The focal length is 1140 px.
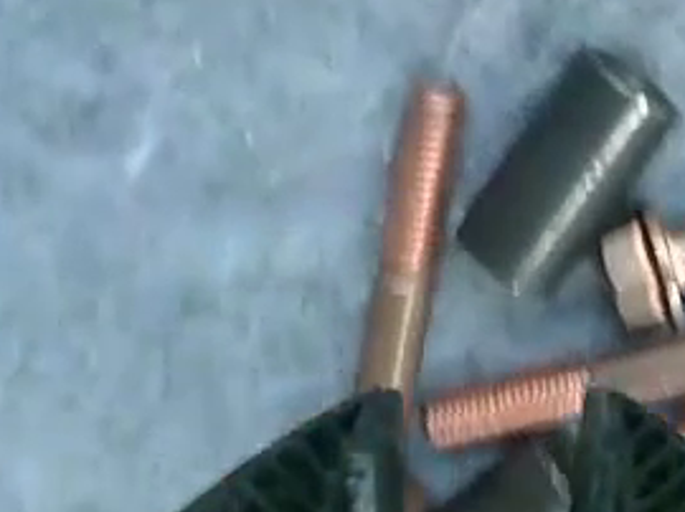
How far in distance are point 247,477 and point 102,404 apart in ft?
0.301

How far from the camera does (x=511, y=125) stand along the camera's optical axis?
0.553ft

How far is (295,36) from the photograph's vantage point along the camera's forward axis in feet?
0.558

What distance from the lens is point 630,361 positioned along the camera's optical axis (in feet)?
0.548

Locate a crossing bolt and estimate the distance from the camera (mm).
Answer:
(668,361), 164 mm

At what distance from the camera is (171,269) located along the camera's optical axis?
187mm

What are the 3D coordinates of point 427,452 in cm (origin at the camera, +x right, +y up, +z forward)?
(1.4, -3.3, 19.1)

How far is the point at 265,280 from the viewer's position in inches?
7.27

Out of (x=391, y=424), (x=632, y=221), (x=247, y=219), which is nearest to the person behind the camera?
(x=391, y=424)

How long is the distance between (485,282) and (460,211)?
0.041 feet

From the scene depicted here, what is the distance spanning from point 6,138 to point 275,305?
0.158 feet

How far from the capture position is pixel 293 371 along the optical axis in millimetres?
190

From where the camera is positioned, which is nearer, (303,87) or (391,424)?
(391,424)

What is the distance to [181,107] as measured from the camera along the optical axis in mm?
177

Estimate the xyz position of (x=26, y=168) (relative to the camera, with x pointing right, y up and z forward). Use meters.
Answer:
(-0.048, 0.014, 0.185)

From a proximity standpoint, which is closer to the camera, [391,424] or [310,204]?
[391,424]

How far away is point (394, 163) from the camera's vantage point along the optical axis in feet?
0.561

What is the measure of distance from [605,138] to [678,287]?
0.080 feet
